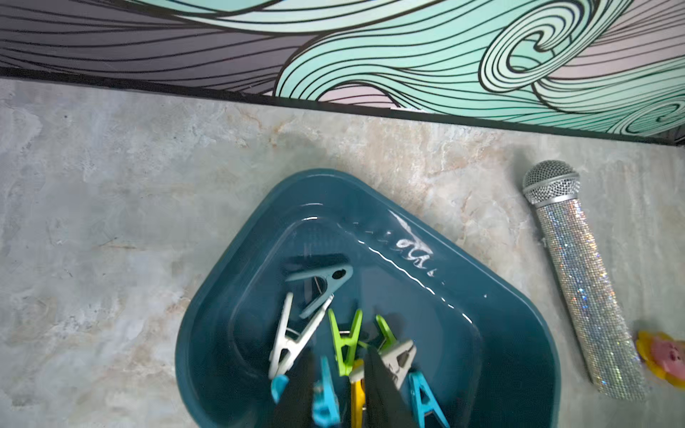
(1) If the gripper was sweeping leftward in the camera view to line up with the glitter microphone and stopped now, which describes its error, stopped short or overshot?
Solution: overshot
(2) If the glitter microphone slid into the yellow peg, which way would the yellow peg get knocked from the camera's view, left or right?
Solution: left
